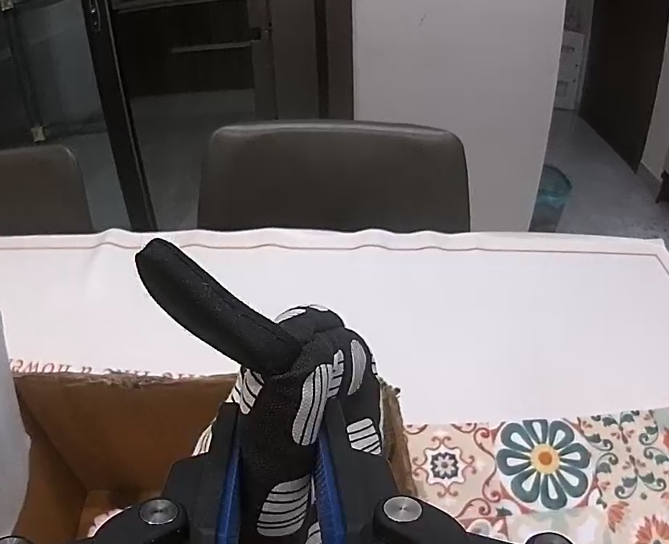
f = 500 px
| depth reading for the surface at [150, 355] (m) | 0.48 |
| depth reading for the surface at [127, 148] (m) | 1.54 |
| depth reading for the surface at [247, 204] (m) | 0.68 |
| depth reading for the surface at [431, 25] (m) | 1.21 |
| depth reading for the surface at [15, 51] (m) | 1.31 |
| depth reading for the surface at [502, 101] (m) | 1.33 |
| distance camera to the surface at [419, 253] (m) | 0.62 |
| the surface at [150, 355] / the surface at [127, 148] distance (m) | 1.29 |
